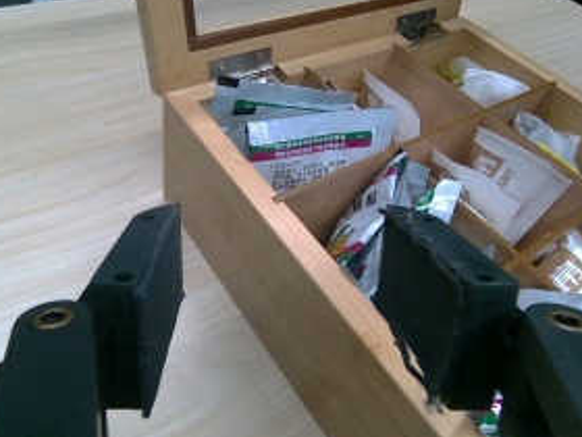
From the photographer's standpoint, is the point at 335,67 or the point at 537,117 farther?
the point at 537,117

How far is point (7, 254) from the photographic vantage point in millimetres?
218

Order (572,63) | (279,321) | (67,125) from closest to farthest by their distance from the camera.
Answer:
(279,321), (67,125), (572,63)

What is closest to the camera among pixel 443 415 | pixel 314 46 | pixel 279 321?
pixel 443 415

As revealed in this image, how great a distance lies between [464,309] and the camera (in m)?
0.074

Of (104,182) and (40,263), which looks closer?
(40,263)

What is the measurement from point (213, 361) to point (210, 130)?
0.106 meters

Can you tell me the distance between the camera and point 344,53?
262 mm

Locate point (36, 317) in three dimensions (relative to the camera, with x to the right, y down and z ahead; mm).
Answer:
(-38, 15, 64)

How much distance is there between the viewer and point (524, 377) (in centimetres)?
6.9

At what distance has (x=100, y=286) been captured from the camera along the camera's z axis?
0.069 metres

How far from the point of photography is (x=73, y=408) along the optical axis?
5.0cm

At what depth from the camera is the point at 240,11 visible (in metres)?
0.426

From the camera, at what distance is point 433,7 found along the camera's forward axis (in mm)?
303

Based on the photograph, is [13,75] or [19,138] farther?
[13,75]

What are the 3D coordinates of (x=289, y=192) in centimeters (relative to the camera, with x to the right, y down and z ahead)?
(-0.1, -1.1, 18.7)

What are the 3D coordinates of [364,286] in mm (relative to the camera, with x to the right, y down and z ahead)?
(27, 25, 171)

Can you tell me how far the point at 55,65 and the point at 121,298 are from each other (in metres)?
0.321

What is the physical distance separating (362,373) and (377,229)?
5.7 centimetres

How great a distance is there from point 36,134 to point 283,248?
20.3 cm

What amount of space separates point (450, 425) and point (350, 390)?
4.3 cm

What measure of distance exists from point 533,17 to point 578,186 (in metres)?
0.400

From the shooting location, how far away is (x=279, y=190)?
0.203 meters
